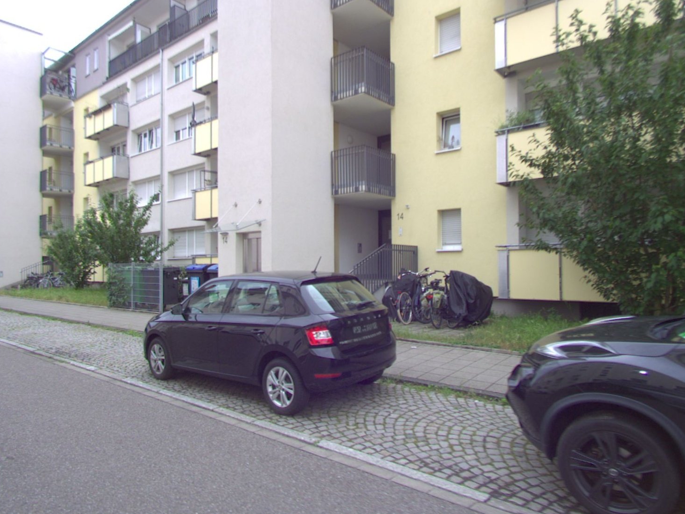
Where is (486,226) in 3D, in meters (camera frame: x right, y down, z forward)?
(3.85, -0.78, 12.73)

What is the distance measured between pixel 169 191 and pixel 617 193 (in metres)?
19.8

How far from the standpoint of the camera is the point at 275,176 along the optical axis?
1210cm

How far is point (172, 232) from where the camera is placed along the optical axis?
22542 mm

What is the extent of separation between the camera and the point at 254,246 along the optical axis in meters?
12.9

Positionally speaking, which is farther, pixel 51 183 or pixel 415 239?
pixel 51 183

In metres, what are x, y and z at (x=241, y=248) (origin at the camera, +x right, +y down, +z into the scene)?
(-2.86, -0.24, 12.99)

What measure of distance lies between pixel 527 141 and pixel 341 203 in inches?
253

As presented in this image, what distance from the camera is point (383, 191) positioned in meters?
13.9

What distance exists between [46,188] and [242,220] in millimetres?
22320

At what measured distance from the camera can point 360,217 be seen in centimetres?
1677

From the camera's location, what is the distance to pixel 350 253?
16300 millimetres

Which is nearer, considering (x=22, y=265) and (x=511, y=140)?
(x=511, y=140)

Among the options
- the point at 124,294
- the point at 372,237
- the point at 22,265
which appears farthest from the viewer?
the point at 22,265

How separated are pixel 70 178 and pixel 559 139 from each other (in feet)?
105

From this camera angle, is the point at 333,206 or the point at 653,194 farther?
the point at 333,206

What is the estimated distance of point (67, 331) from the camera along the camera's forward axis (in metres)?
10.5

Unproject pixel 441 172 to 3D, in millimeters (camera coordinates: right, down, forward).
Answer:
(2830, -2348, 13523)

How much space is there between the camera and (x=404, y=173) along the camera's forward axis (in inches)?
560

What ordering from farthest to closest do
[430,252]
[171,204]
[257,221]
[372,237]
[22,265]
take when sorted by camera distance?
[22,265]
[171,204]
[372,237]
[430,252]
[257,221]

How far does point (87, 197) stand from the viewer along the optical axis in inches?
1101

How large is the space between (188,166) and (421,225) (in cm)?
1263

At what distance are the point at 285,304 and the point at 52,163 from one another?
32.8 metres
